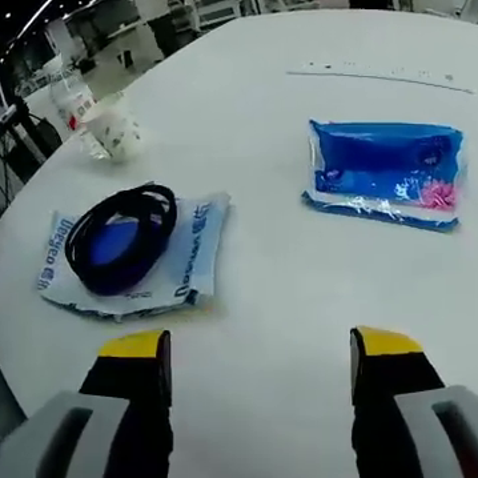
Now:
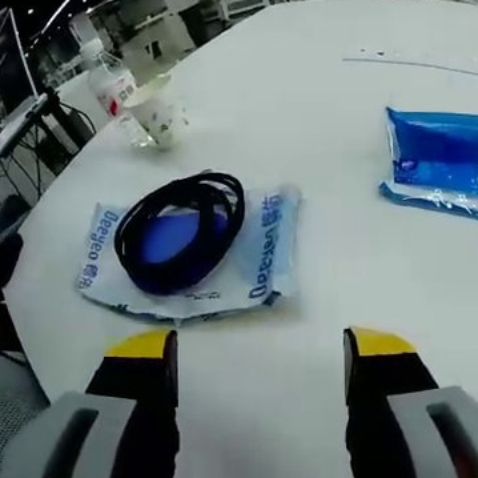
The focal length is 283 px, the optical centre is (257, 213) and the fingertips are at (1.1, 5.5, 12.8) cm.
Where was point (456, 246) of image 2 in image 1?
[375, 251]
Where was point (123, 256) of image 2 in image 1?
[73, 260]
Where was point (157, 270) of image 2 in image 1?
[100, 273]
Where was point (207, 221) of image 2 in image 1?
[144, 229]
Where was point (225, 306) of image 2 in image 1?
[154, 304]
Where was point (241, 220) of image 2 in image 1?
[172, 227]
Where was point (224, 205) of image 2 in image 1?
[160, 214]
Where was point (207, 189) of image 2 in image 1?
[147, 199]
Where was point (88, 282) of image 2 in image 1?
[45, 284]
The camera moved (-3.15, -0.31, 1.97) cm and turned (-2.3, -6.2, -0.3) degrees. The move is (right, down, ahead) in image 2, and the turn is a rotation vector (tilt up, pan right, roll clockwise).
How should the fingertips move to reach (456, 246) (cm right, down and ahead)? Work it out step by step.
Same point in image 1: (375, 251)
Lens distortion: too large to triangulate
Depth ≈ 15.3 cm
Right of the camera ≈ 13.2 cm
Down from the camera ≈ 2.2 cm
Offset = (right, down, depth) − fingertips = (13.2, 2.2, 15.3) − (1.1, 5.5, 12.8) = (12.1, -3.3, 2.5) cm
Between the fingers? no
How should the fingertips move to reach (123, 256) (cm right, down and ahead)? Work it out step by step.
Same point in image 1: (73, 260)
Lens distortion: too large to triangulate
Depth ≈ 20.5 cm
Right of the camera ≈ -10.7 cm
Down from the camera ≈ 3.4 cm
Offset = (right, down, depth) − fingertips = (-10.7, 3.4, 20.5) − (1.1, 5.5, 12.8) = (-11.8, -2.1, 7.7) cm
Between the fingers? no
